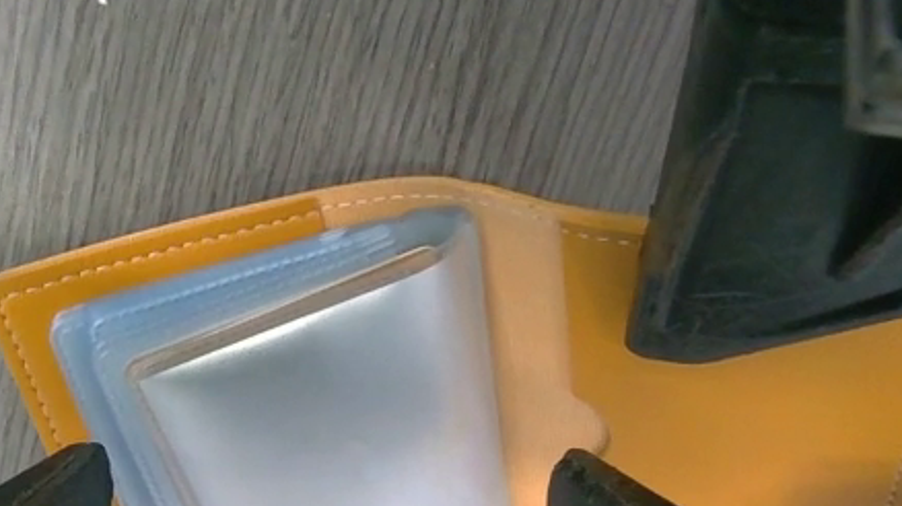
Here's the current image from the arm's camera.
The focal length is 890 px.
Q1. From the camera, how far is the wallet at column 334, row 356? Measure in cm.
A1. Around 14.7 centimeters

